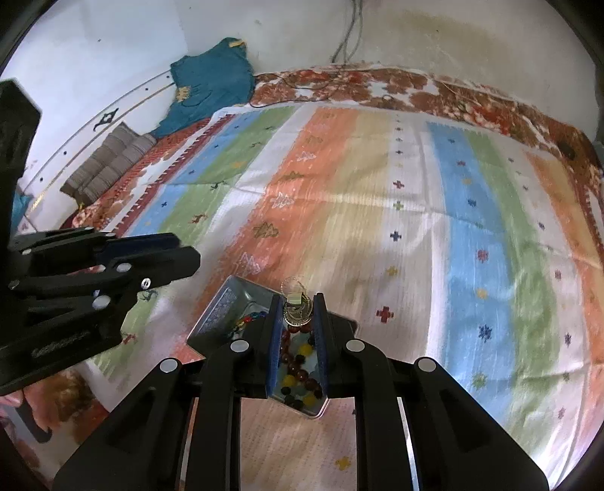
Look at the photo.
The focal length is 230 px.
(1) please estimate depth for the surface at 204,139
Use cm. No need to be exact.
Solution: 61
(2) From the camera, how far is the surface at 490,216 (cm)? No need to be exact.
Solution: 29
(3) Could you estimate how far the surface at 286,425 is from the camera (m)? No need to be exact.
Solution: 0.18
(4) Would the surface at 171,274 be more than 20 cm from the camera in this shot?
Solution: no
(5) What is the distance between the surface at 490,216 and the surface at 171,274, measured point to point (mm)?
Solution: 436
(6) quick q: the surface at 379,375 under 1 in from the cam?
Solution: no
